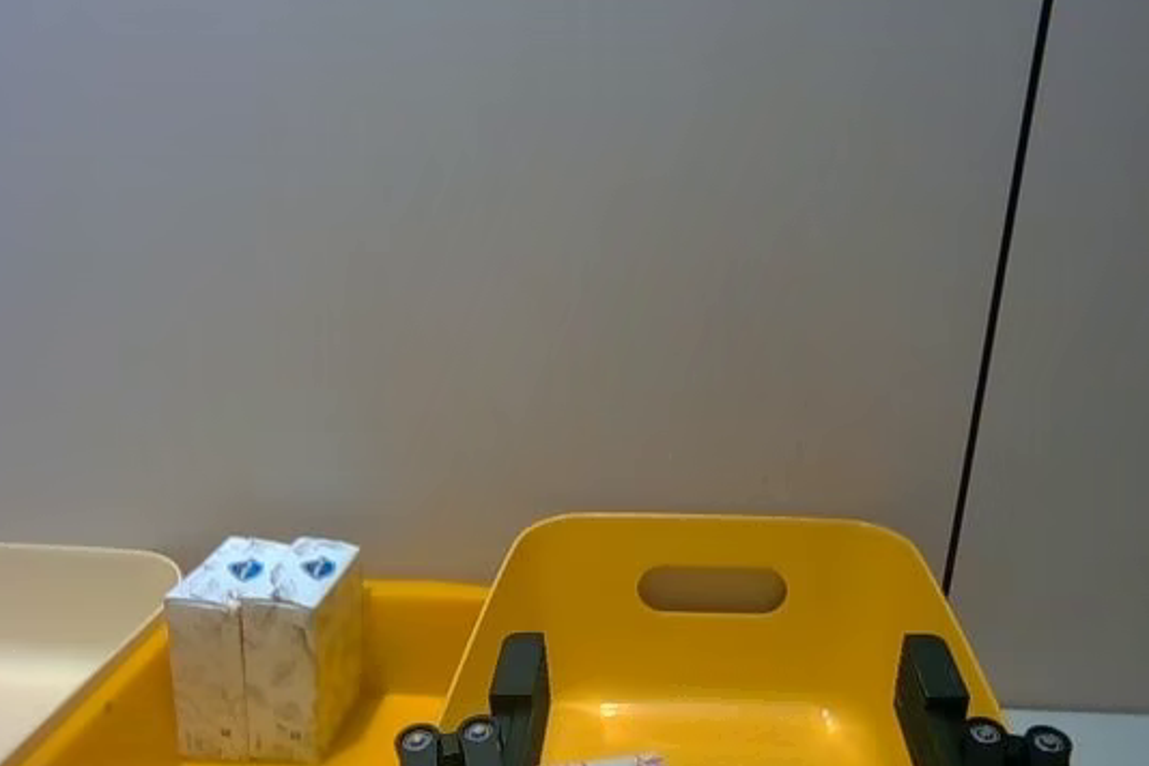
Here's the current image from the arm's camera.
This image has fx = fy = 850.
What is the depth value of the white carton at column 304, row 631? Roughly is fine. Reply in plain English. 394 mm from the camera.
